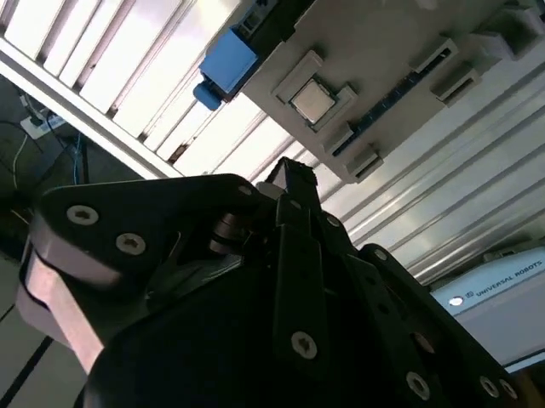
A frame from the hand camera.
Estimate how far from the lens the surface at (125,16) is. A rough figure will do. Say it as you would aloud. thirty-one centimetres
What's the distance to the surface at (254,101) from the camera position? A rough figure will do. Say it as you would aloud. thirty-four centimetres
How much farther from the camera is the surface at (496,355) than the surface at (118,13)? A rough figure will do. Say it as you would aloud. eighteen centimetres
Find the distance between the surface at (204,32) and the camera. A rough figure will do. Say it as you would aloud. thirty-two centimetres
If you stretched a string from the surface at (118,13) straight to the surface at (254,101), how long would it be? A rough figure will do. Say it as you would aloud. fifteen centimetres
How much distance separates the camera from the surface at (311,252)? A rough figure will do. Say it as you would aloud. nine centimetres
